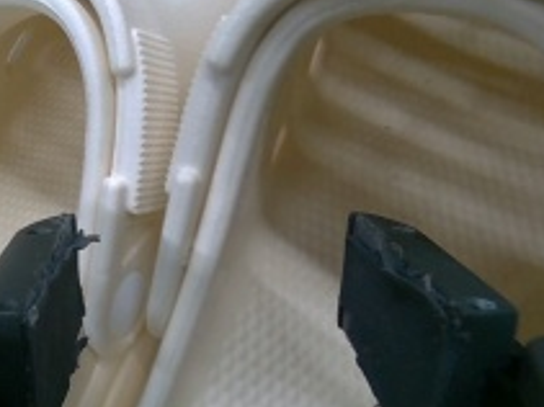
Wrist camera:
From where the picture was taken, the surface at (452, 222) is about 7.2 inches away.
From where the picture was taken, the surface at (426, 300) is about 3.0 inches away.
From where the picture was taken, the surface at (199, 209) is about 4.4 inches away.
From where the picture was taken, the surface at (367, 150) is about 7.8 inches away.
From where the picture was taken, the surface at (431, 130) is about 7.8 inches away.
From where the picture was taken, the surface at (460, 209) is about 7.2 inches away.
